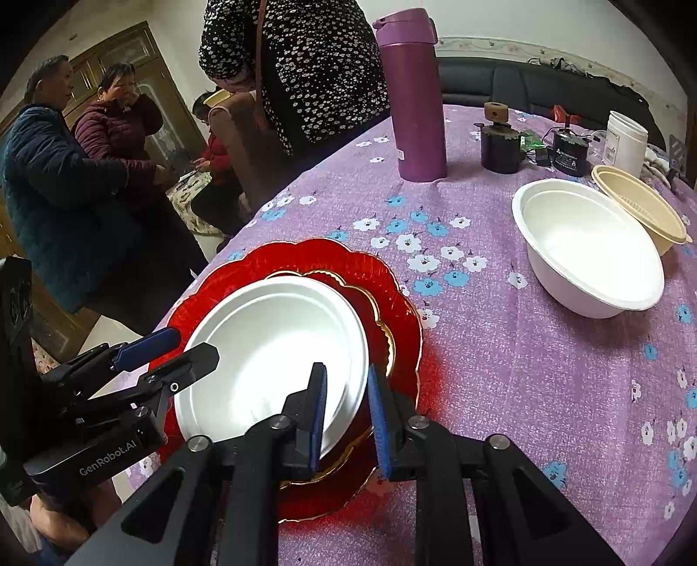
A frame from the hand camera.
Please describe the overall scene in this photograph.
A table covered with a purple floral cloth holds white and cream bowls, red scalloped dishes, a purple flask and several small containers. Black gripper jaws with blue tips are positioned at a white bowl resting on the red dishes. Several people are standing or sitting in the room behind the table.

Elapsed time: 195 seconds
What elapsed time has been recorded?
The recorded elapsed time is 195 seconds.

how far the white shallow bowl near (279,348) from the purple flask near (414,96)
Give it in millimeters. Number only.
285

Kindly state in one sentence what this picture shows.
The picture shows a black gripper with blue tips at a white bowl on red dishes, on a table with a purple floral cloth, with people in the background.

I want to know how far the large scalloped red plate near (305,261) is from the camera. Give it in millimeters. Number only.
208

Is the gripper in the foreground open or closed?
Partly open.

